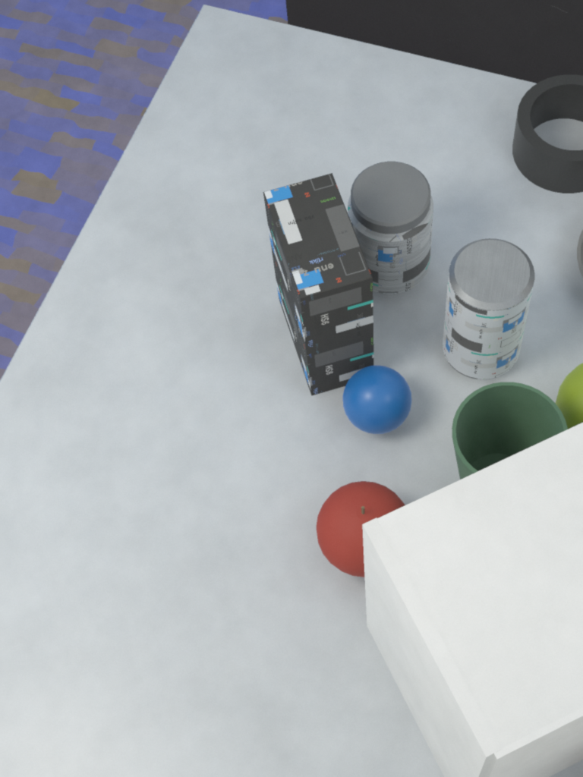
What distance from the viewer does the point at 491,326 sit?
37.36 inches

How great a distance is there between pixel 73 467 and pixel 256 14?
132.4cm

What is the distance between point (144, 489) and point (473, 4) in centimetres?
75.6

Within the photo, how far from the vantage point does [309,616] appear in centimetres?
94.8

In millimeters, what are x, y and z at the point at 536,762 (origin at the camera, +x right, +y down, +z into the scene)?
(156, 239, 776)

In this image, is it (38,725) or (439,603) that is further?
(38,725)

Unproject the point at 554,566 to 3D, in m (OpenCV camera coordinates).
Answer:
(0.158, 0.107, 0.728)

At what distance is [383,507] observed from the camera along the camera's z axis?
3.004ft

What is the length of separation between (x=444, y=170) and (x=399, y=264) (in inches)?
6.05

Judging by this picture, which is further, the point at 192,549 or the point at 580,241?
the point at 580,241

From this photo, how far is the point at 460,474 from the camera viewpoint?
0.94 meters

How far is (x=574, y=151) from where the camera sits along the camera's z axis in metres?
1.08

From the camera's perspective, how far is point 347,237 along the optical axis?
0.92 metres

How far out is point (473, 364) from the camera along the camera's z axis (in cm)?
100.8

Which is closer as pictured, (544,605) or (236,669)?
(544,605)

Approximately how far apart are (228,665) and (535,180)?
521 millimetres

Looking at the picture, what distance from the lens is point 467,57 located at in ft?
4.93
